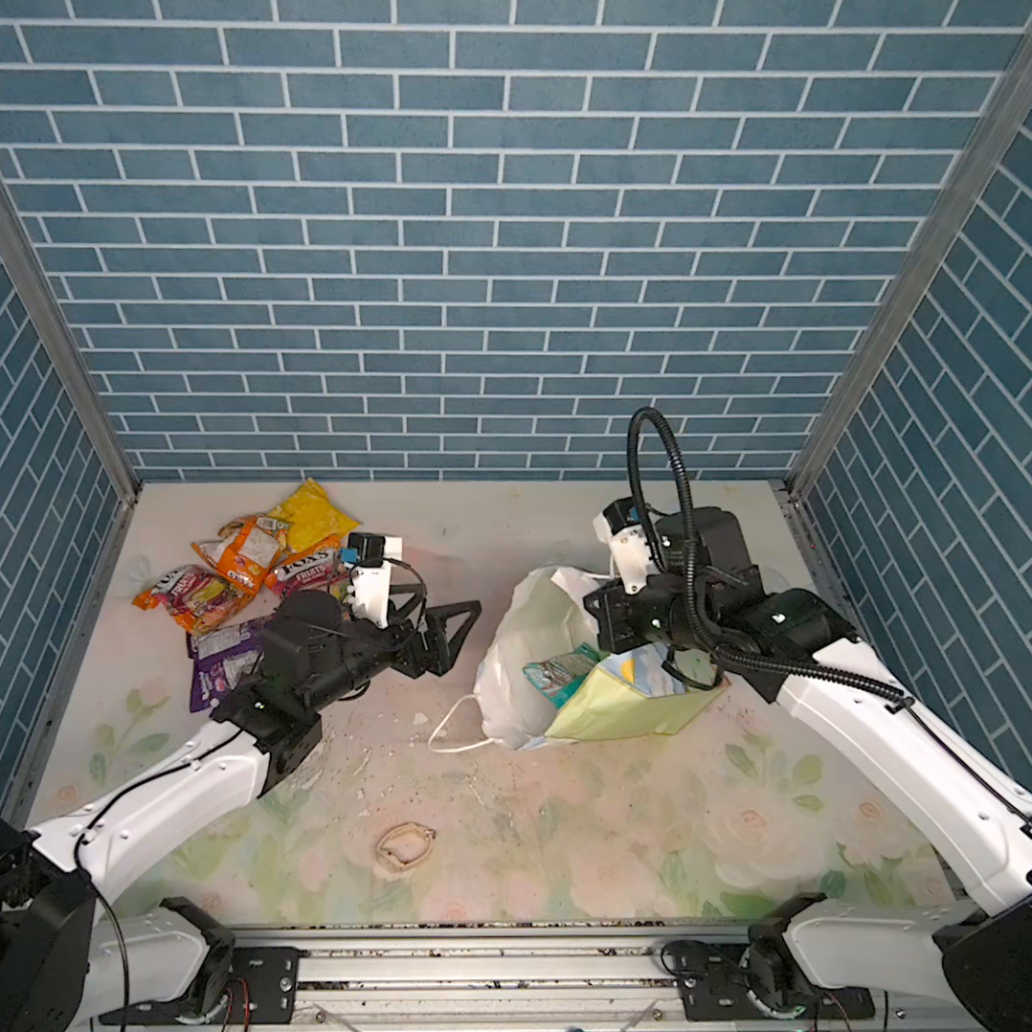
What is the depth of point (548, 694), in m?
0.910
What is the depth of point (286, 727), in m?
0.610
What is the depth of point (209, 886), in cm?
82.4
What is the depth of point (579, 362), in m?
1.097
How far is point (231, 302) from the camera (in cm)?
101.8
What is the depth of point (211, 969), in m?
0.651
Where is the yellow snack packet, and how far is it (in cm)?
(313, 518), 115.7 cm
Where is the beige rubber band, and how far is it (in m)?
(390, 863), 0.820 m
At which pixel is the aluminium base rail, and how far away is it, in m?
(395, 976), 0.769 m
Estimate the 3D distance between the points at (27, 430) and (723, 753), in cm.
104.9
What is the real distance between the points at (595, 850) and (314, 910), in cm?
33.9
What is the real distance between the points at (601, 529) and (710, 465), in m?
0.635
